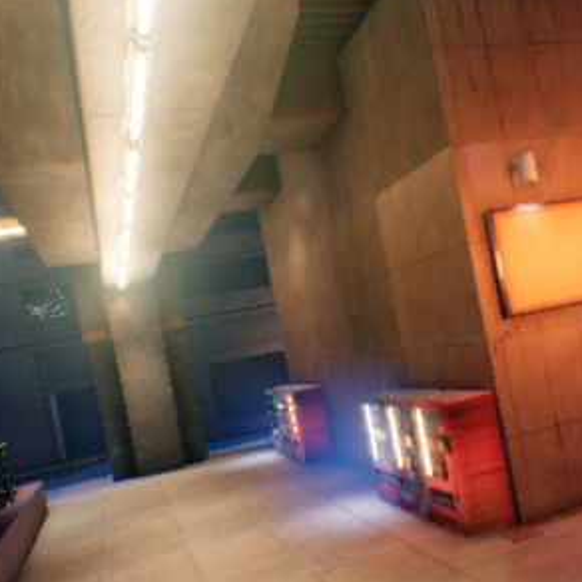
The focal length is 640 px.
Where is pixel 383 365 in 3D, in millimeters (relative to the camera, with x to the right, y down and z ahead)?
(1987, 1611, 13265)

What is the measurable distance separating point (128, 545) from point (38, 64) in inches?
350

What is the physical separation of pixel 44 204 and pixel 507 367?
9.03m

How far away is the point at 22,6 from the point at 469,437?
8032 millimetres

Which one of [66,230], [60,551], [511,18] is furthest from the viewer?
[66,230]

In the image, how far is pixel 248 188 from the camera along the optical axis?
18.1 meters

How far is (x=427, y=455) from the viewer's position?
33.5 ft

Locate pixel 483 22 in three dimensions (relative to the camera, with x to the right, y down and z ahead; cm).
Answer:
(305, -417, 1010)

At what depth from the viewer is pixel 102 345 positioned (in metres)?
21.2

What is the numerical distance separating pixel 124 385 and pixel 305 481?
8.16 metres

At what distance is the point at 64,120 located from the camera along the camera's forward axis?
967 cm

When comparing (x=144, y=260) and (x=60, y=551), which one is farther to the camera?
(x=144, y=260)

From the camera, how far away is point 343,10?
40.1 feet

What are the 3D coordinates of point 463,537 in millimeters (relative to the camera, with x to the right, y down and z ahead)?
(2589, 3695, 9142)

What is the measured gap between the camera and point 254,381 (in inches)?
1442

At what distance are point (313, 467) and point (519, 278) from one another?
9.12 meters

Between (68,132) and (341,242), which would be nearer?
(68,132)

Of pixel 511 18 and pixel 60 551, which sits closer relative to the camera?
pixel 511 18

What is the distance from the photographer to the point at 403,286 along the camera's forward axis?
11817 millimetres

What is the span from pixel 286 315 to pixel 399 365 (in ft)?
25.9

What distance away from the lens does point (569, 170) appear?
33.4 ft

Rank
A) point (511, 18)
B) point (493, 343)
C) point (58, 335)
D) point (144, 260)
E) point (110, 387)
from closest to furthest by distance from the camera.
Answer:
point (493, 343) → point (511, 18) → point (144, 260) → point (110, 387) → point (58, 335)

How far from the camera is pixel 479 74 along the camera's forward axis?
9952 mm
